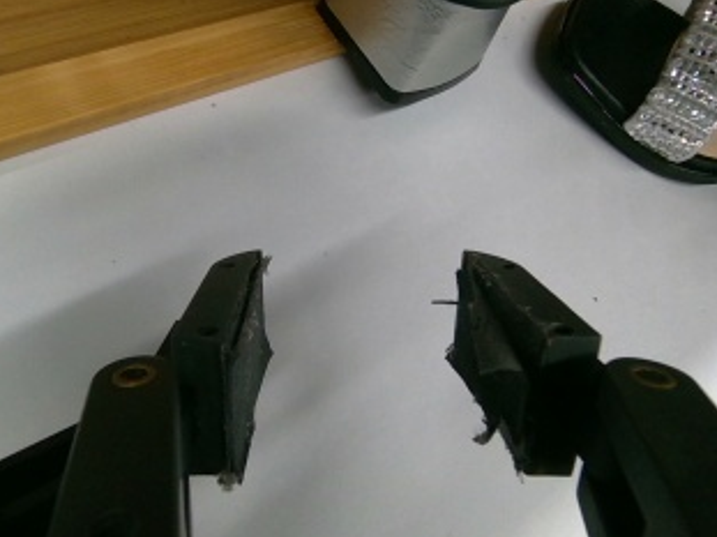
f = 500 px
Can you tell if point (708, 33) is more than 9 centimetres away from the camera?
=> Yes
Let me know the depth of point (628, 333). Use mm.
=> 205 millimetres
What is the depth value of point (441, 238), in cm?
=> 18.7 centimetres
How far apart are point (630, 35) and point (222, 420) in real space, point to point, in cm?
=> 25.0 centimetres
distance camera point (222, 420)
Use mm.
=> 73 millimetres
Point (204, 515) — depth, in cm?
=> 13.2 centimetres
